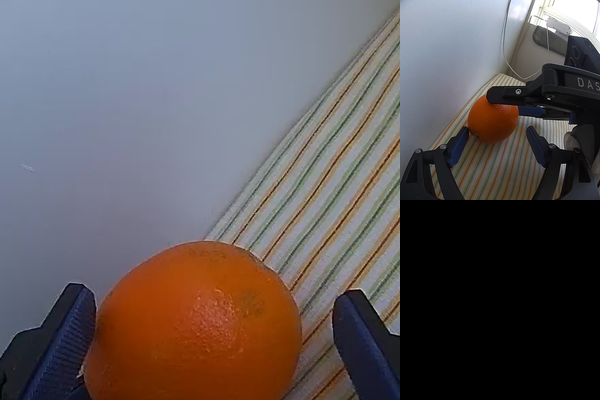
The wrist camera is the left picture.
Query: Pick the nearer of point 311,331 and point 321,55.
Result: point 311,331
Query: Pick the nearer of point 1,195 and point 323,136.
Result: point 1,195
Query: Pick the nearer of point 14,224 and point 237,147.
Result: point 14,224
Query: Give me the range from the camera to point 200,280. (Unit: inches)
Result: 4.2
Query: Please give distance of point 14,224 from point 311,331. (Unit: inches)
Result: 3.7
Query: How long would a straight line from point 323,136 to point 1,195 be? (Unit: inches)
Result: 4.2
